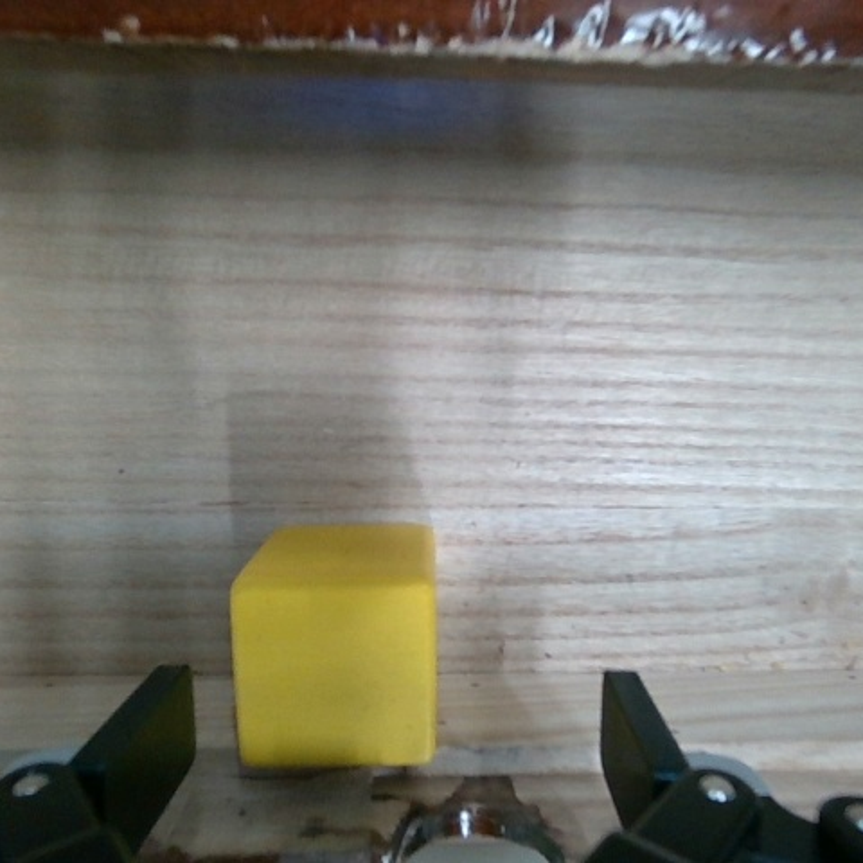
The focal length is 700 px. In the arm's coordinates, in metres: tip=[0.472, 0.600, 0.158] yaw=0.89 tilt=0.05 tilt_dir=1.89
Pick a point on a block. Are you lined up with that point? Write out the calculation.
Block: pixel (335, 644)
Spot straight below the gripper: (404, 683)
Gap right in the image ≈ -0.016 m
Gap up in the image ≈ 0.010 m
Image right, in the arm's axes = (cos(yaw), sin(yaw)) = (cos(0.89), sin(0.89)) = (0.629, 0.777)
Image up, in the arm's axes = (-sin(yaw), cos(yaw)) = (-0.777, 0.629)
Move = gap right * image right + gap up * image up = -0.016 * (0.629, 0.777) + 0.010 * (-0.777, 0.629) = (-0.018, -0.006) m
Goal = tip + move = (0.472, 0.600) + (-0.018, -0.006) = (0.454, 0.594) m
Distance to move = sqrt((-0.018)^2 + (-0.006)^2) = 0.019 m
Lined up (within 0.02 m)? 0.019 < 0.02, so yes
